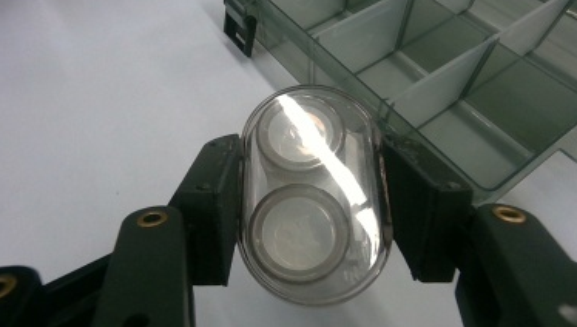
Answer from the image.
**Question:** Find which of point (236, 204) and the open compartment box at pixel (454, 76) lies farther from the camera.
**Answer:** the open compartment box at pixel (454, 76)

